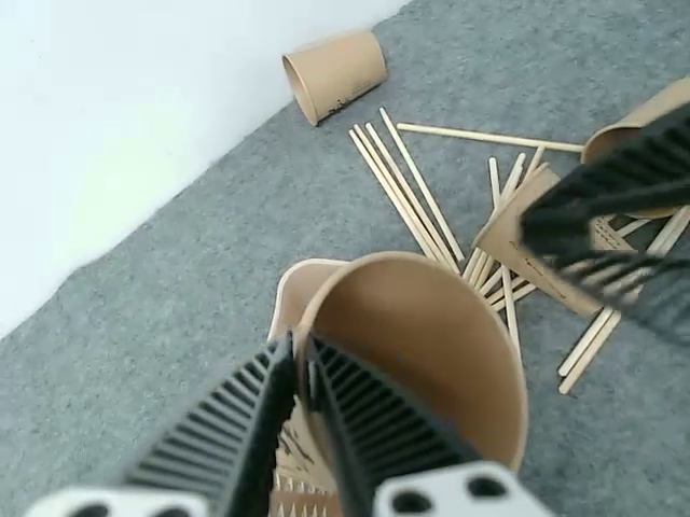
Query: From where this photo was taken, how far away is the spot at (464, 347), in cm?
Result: 16.7 centimetres
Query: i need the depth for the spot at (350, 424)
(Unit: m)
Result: 0.091 metres
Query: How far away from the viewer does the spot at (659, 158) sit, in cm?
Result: 11.0 centimetres
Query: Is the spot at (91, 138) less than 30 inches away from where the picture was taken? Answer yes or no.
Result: Yes
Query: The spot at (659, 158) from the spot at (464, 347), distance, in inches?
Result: 3.3 inches
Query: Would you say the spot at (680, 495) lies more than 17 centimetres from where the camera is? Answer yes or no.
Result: Yes
